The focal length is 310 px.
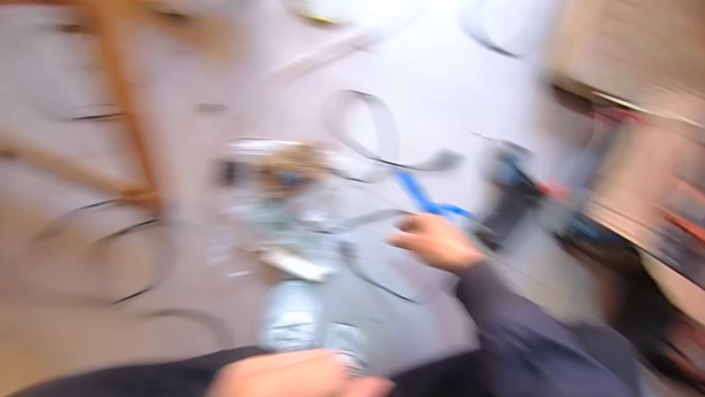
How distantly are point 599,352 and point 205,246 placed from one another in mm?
677

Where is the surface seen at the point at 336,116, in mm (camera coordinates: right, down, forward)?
(-35, -177, 659)

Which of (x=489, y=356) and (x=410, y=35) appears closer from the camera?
(x=489, y=356)

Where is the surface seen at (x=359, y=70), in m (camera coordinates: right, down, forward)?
(0.015, -0.283, 0.677)

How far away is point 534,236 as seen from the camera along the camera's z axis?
0.733 meters

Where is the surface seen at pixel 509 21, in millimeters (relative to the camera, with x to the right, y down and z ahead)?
(351, -394, 684)

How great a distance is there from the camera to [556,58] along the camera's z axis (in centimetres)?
68.2

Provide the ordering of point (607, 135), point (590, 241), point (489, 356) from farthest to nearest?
1. point (590, 241)
2. point (607, 135)
3. point (489, 356)

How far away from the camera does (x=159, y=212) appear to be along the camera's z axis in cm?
62.2

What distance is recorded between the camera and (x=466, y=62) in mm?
708

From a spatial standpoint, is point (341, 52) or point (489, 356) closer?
point (489, 356)

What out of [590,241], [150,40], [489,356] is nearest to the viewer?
[489,356]

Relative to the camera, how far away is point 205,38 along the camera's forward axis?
2.027 feet

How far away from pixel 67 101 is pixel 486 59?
35.02 inches

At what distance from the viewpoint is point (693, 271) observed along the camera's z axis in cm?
57.8

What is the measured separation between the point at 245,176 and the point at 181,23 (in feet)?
1.036

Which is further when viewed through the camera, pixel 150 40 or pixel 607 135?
pixel 607 135

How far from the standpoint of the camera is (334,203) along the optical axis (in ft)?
2.121

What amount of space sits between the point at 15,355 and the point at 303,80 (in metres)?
0.725

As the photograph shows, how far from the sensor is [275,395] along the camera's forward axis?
159 mm

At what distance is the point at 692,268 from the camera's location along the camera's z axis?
581mm

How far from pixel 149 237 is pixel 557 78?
93.5 centimetres

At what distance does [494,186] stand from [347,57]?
1.424 ft
